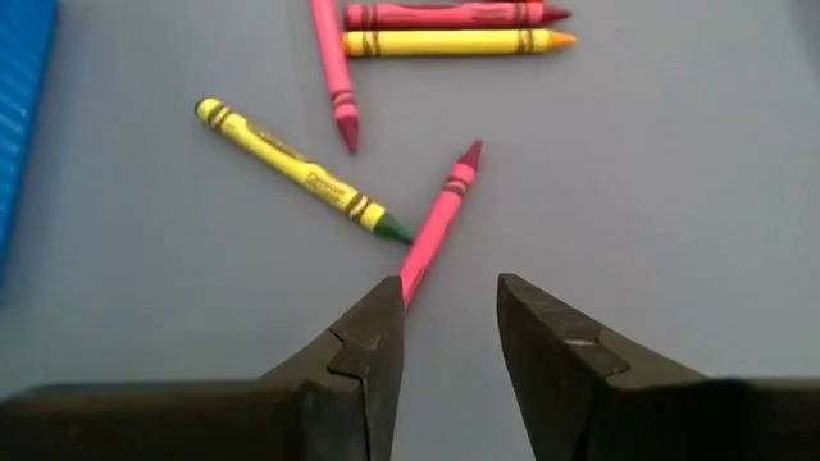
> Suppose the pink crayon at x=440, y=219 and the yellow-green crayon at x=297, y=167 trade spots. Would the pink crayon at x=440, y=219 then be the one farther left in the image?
yes
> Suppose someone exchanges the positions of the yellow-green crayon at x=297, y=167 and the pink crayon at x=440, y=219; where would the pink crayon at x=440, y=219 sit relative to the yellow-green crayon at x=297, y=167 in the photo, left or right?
left
